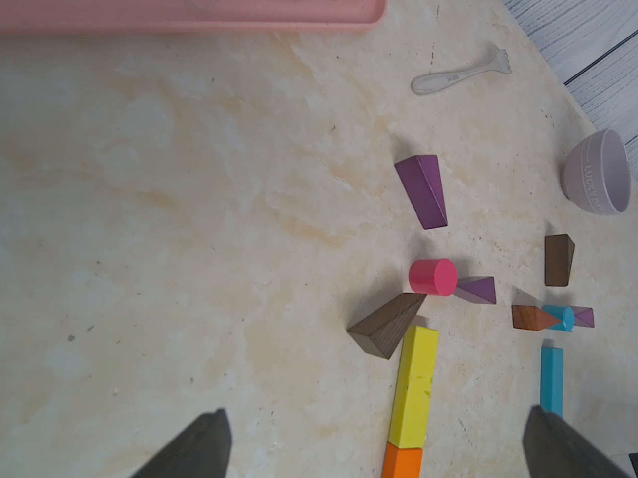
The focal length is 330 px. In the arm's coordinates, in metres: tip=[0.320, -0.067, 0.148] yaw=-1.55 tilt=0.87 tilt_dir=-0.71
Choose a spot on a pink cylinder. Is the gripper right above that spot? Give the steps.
Pink cylinder: at (433, 275)
Going straight down, the gripper lands at: (229, 350)
Error right in the picture ≈ 0.151 m
Error up in the picture ≈ 0.044 m
Picture right, in the arm's axes = (cos(yaw), sin(yaw)) = (cos(-1.55), sin(-1.55)) = (0.021, -1.000)
Picture up, in the arm's axes = (-sin(yaw), cos(yaw)) = (1.000, 0.021)
Move = error right × picture right + error up × picture up = 0.151 × (0.021, -1.000) + 0.044 × (1.000, 0.021) = (0.047, -0.150) m
Goal = tip + move = (0.320, -0.067) + (0.047, -0.150) = (0.367, -0.217) m
Length of the move = √(0.047² + (-0.150)²) = 0.157 m
Lined up (within 0.02 m)? 0.157 ≥ 0.02, so no
